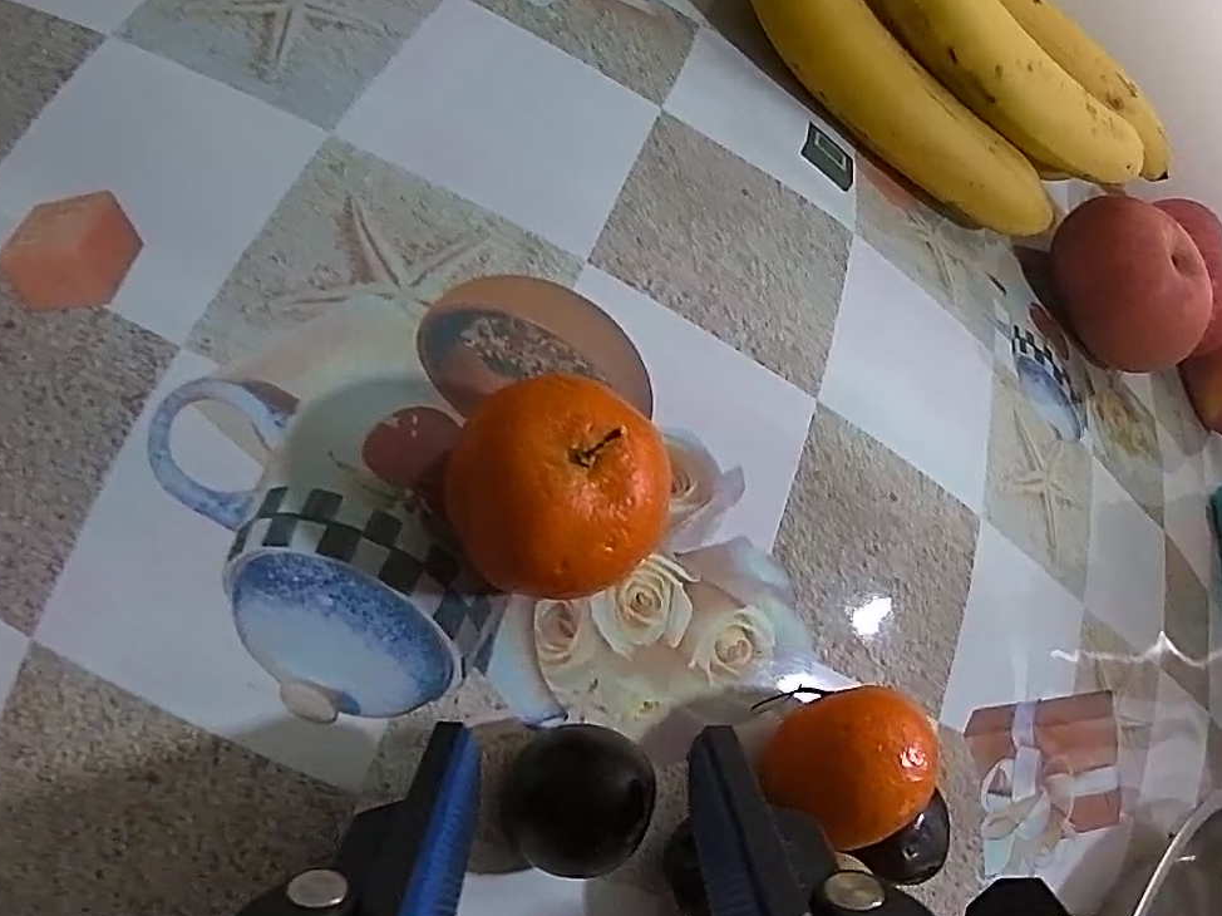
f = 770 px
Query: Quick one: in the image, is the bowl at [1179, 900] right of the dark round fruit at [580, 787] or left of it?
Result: right
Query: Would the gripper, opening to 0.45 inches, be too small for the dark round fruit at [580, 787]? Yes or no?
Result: Yes.
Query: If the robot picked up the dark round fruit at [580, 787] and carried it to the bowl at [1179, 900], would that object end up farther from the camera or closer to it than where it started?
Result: farther
